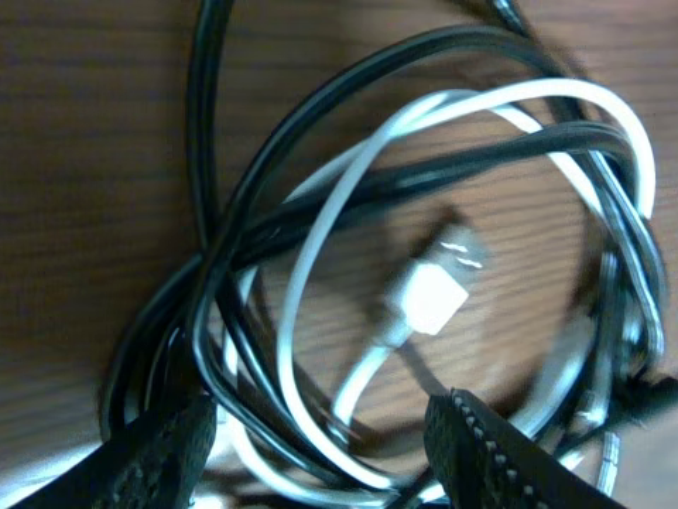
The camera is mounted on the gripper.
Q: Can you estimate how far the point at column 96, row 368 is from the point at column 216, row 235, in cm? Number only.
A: 3.4
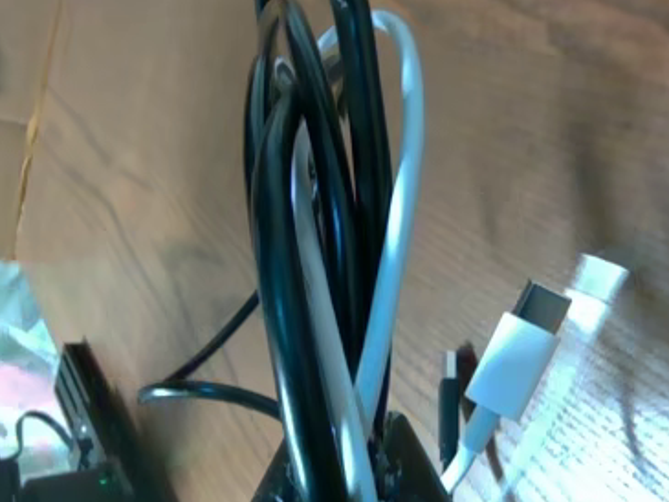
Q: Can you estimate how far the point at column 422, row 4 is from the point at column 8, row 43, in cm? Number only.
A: 72.3
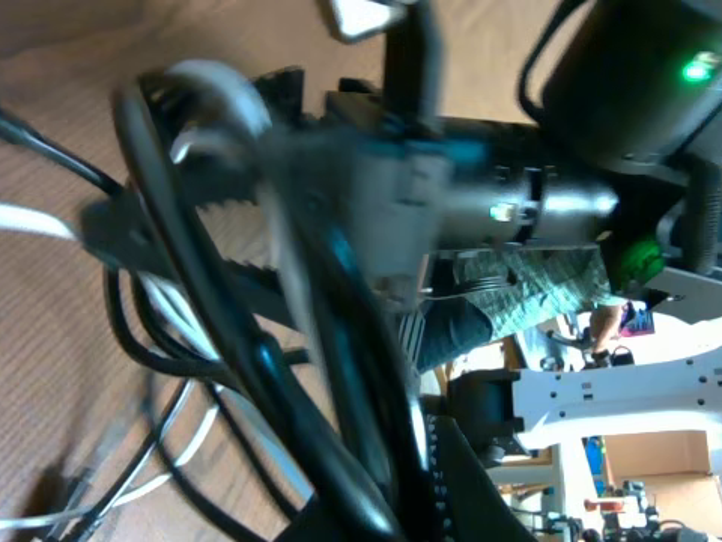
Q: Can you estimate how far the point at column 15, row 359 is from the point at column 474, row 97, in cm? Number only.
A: 76.0
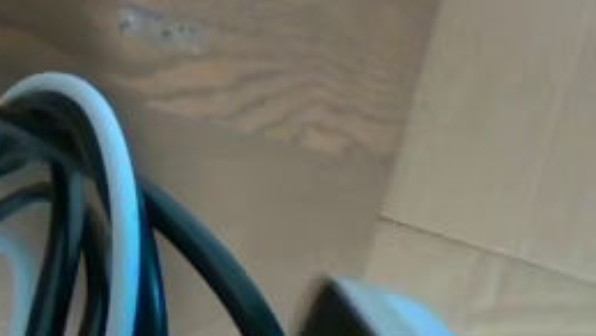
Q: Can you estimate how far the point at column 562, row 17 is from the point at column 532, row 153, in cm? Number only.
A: 15.7
